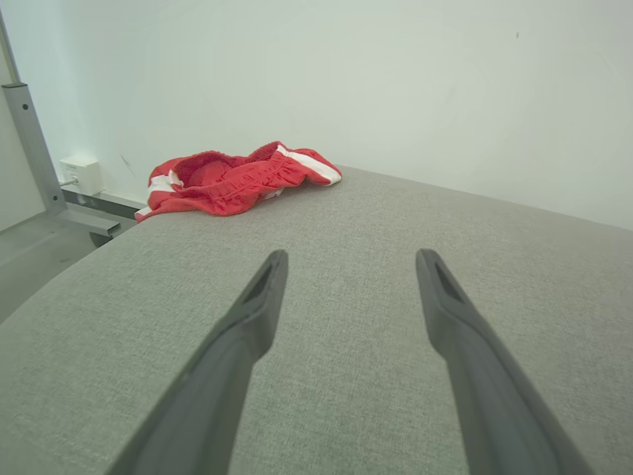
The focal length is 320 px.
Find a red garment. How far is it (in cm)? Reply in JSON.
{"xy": [219, 190], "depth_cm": 34.9}
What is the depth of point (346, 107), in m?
0.654
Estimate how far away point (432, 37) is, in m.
0.567
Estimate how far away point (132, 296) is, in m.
0.254
